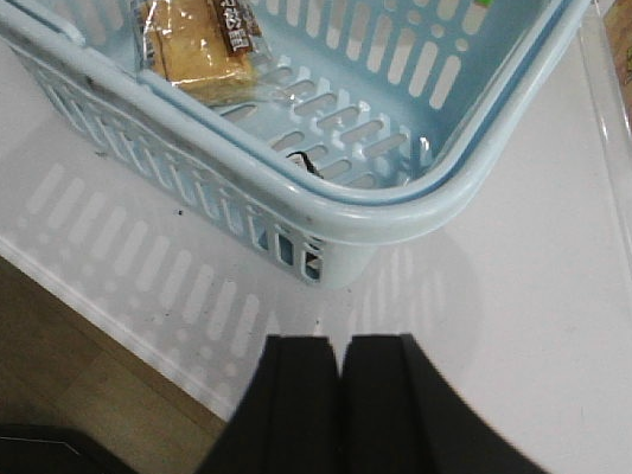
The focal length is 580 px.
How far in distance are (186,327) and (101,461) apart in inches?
31.22

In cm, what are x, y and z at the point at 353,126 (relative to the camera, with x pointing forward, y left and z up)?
(45.6, -3.0, 8.7)

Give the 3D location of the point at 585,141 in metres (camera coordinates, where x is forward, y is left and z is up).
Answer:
(0.477, -0.221, 0.079)

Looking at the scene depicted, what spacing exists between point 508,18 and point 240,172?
0.210m

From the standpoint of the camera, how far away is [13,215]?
1.351ft

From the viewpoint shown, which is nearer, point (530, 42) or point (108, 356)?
point (530, 42)

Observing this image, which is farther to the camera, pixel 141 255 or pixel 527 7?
pixel 141 255

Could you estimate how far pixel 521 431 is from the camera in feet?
1.242

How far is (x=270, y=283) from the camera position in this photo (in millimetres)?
405

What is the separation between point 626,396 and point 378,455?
379 mm

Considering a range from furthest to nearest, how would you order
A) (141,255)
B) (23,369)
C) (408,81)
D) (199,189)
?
(23,369), (408,81), (141,255), (199,189)

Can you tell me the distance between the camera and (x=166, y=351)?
15.04 inches

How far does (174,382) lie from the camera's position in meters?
0.375

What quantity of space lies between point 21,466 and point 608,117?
3.382 ft

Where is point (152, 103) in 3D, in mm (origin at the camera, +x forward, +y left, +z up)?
(235, 66, 54)

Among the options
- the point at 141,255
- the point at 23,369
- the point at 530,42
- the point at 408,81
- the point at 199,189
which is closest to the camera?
the point at 530,42

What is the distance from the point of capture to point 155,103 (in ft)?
0.772

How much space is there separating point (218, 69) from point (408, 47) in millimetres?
138

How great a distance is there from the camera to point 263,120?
0.452 metres

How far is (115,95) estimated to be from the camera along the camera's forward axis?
24.0 centimetres

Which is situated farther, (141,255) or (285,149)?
(285,149)

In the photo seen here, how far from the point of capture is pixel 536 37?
0.886 ft
